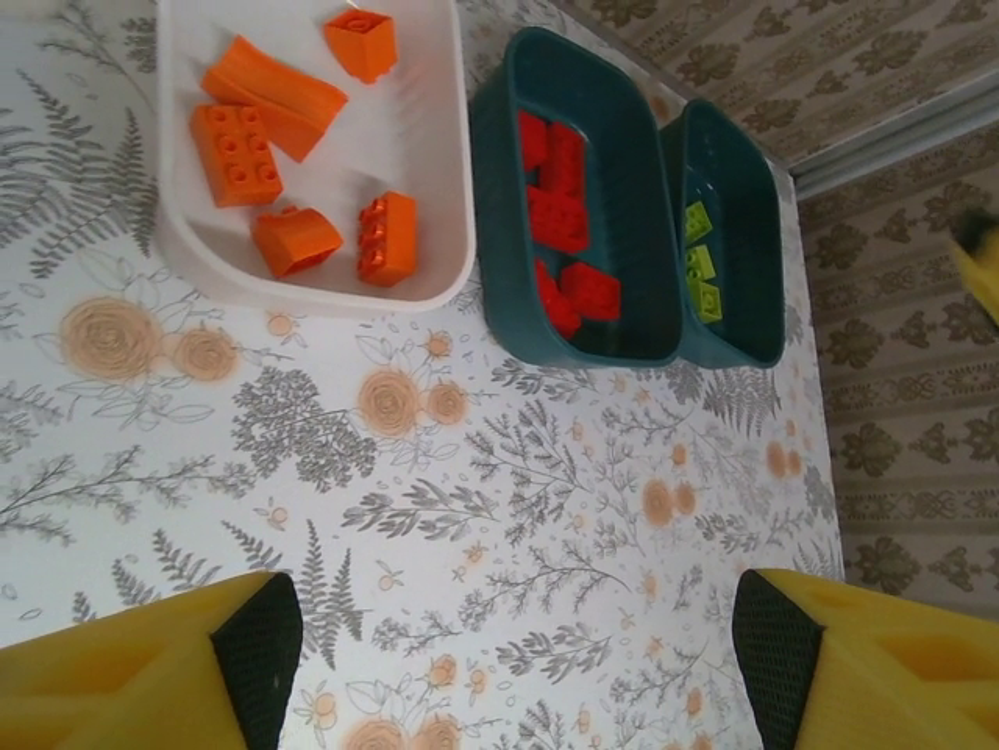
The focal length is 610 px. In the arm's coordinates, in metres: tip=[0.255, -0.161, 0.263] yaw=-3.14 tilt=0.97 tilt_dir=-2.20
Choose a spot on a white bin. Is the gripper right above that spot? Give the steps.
White bin: pixel (319, 294)
Going straight down, the gripper lands at: (162, 569)
Gap right in the picture ≈ 0.036 m
Gap up in the picture ≈ 0.122 m
Picture right, in the arm's axes = (cos(yaw), sin(yaw)) = (cos(-3.14), sin(-3.14)) = (-1.000, -0.002)
Picture up, in the arm's axes = (-sin(yaw), cos(yaw)) = (0.002, -1.000)
Move = gap right × picture right + gap up × picture up = 0.036 × (-1.000, -0.002) + 0.122 × (0.002, -1.000) = (-0.036, -0.122) m
New position = tip + move = (0.255, -0.161) + (-0.036, -0.122) = (0.219, -0.283) m
Length of the move = √((-0.036)² + (-0.122)²) = 0.127 m
Lined up (within 0.02 m)? 0.127 ≥ 0.02, so no
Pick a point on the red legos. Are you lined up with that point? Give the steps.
Red legos: pixel (559, 217)
Going straight down, the gripper lands at: (162, 569)
Gap right in the picture ≈ 0.234 m
Gap up in the picture ≈ 0.252 m
Picture right, in the arm's axes = (cos(yaw), sin(yaw)) = (cos(-3.14), sin(-3.14)) = (-1.000, -0.002)
Picture up, in the arm's axes = (-sin(yaw), cos(yaw)) = (0.002, -1.000)
Move = gap right × picture right + gap up × picture up = 0.234 × (-1.000, -0.002) + 0.252 × (0.002, -1.000) = (-0.233, -0.252) m
New position = tip + move = (0.255, -0.161) + (-0.233, -0.252) = (0.022, -0.413) m
Length of the move = √((-0.233)² + (-0.252)²) = 0.343 m
Lined up (within 0.02 m)? 0.343 ≥ 0.02, so no
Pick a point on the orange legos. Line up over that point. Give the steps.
Orange legos: pixel (236, 150)
Going straight down, the gripper lands at: (162, 569)
Gap right in the picture ≈ 0.001 m
Gap up in the picture ≈ 0.206 m
Picture right, in the arm's axes = (cos(yaw), sin(yaw)) = (cos(-3.14), sin(-3.14)) = (-1.000, -0.002)
Picture up, in the arm's axes = (-sin(yaw), cos(yaw)) = (0.002, -1.000)
Move = gap right × picture right + gap up × picture up = 0.001 × (-1.000, -0.002) + 0.206 × (0.002, -1.000) = (-0.001, -0.206) m
New position = tip + move = (0.255, -0.161) + (-0.001, -0.206) = (0.254, -0.367) m
Length of the move = √((-0.001)² + (-0.206)²) = 0.206 m
Lined up before moving (within 0.02 m)? 0.206 ≥ 0.02, so no
